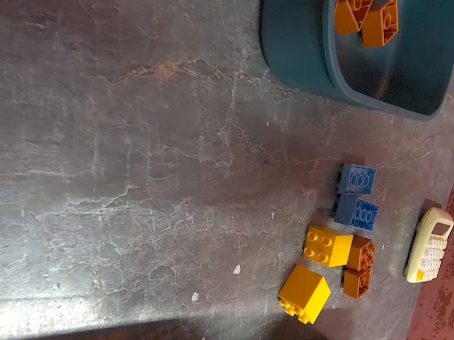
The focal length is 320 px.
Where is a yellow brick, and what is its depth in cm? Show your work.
Pixel: (305, 292)
Endpoints: (292, 315), (316, 273)
Size in the image = sqrt((316 - 292)^2 + (315 - 273)^2) = 48 px
True size: about 4.6 cm
Distance from the camera = focal length * true size / size in the image = 320 * 4.6 / 48 = 30.7 cm
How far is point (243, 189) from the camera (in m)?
0.267
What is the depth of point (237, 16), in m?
0.225
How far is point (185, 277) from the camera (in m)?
0.247
